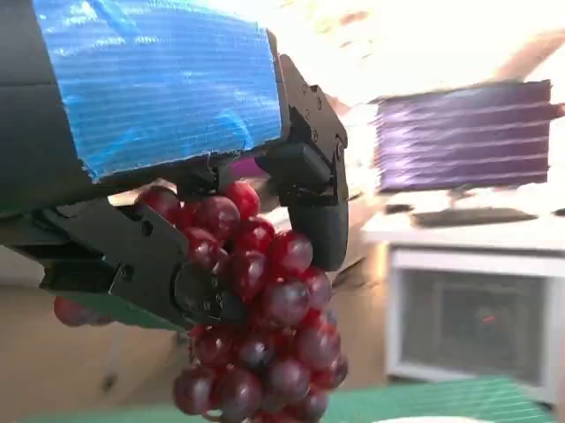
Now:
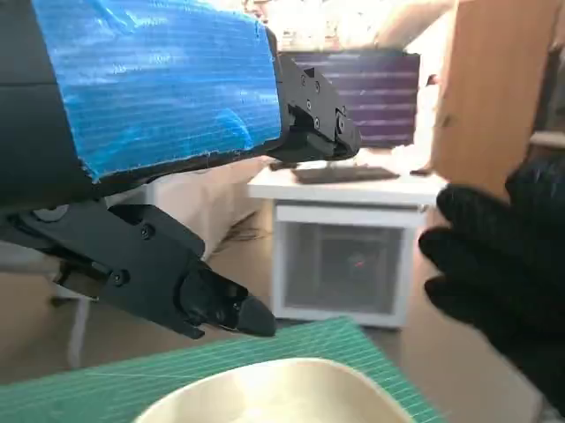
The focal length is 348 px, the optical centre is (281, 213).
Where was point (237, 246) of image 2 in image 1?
[347, 292]
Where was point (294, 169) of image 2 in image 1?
[410, 212]
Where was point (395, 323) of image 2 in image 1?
[545, 398]
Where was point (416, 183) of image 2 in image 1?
[559, 225]
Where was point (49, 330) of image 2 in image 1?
[175, 364]
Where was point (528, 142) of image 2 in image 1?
out of view
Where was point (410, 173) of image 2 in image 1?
[552, 213]
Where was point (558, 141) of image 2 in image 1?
out of view
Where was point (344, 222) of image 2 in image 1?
[472, 269]
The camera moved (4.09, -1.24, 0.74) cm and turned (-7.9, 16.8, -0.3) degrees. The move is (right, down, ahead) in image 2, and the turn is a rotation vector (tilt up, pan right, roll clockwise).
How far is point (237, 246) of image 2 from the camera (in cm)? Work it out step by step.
In image 1: (347, 292)
Lens distortion: small
With the camera's turn undone = (347, 292) rotated by (7.9, -16.8, 0.3) degrees = (243, 242)
Disparity in x = 243 − 237 = 6 px, too small to triangulate
Depth ≈ 290.6 cm
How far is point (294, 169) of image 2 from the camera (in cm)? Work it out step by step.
In image 1: (410, 212)
Lens distortion: small
With the camera's turn undone = (410, 212) rotated by (7.9, -16.8, 0.3) degrees = (303, 165)
Disparity in x = 303 − 294 = 9 px, too small to triangulate
Depth ≈ 151.5 cm
